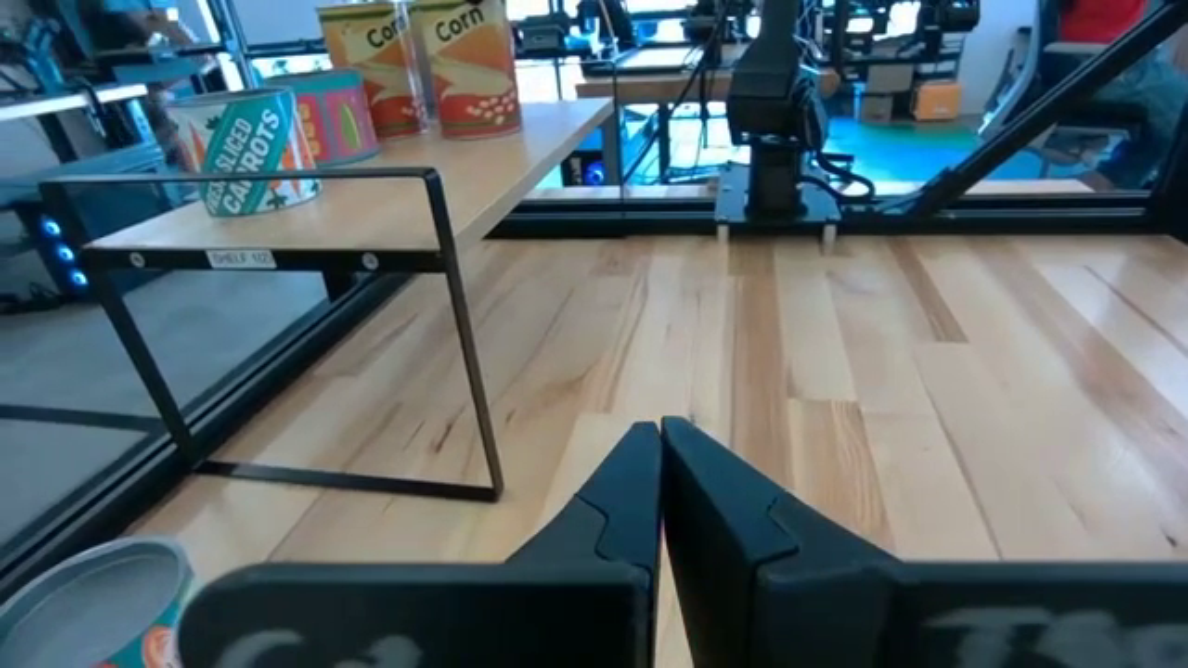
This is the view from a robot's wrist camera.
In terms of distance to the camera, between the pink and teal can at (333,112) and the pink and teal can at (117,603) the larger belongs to the pink and teal can at (333,112).
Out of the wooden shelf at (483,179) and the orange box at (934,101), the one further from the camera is the orange box.
